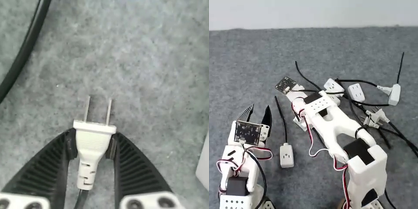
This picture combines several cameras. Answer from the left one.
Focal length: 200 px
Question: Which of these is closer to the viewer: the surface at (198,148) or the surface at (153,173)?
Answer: surface at (153,173)

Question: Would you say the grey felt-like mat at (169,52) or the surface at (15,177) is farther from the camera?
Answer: grey felt-like mat at (169,52)

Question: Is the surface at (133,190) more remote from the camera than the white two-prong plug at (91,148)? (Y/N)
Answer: N

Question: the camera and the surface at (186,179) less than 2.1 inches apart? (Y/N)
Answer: N

